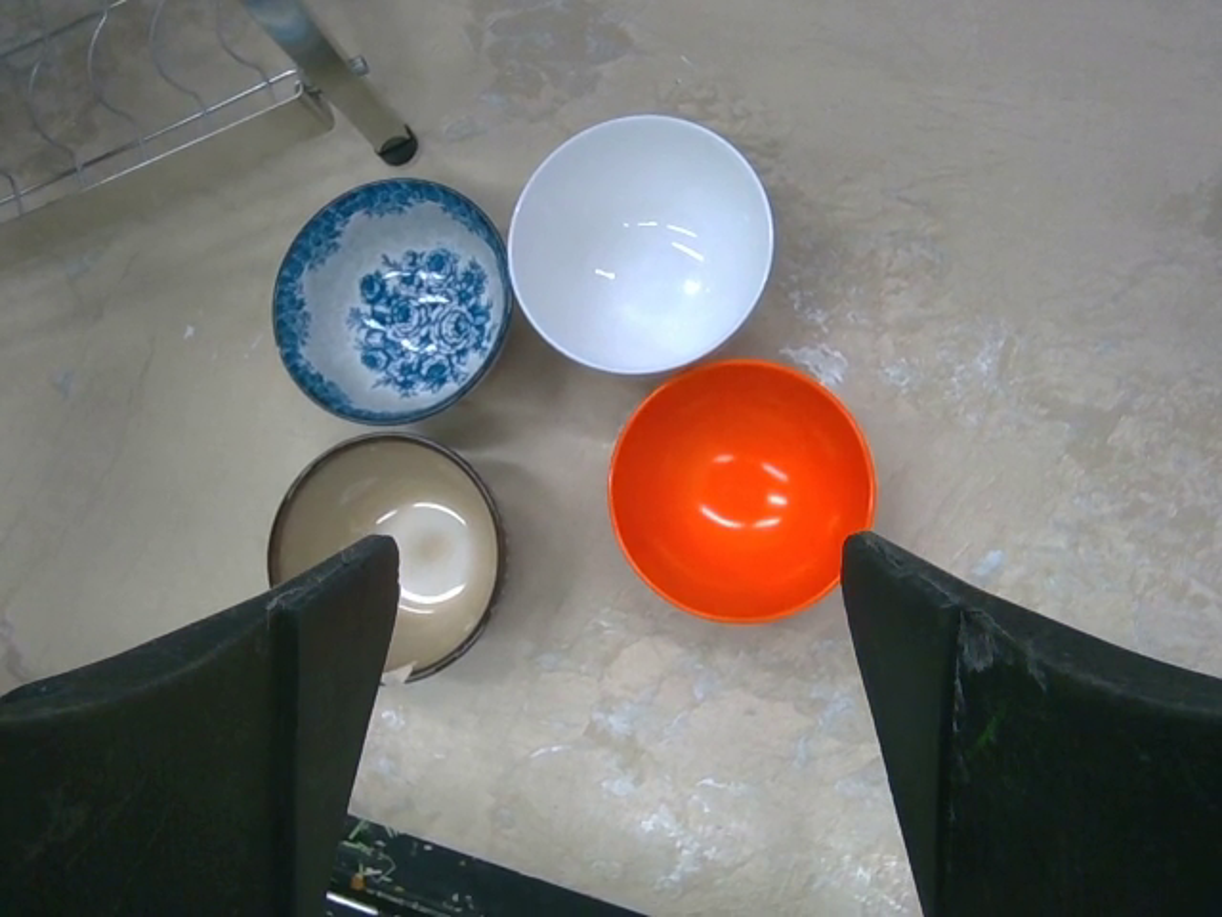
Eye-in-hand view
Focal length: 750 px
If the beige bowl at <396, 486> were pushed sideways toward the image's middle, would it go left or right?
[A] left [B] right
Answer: B
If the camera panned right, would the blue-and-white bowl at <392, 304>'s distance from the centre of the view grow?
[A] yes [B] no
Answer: A
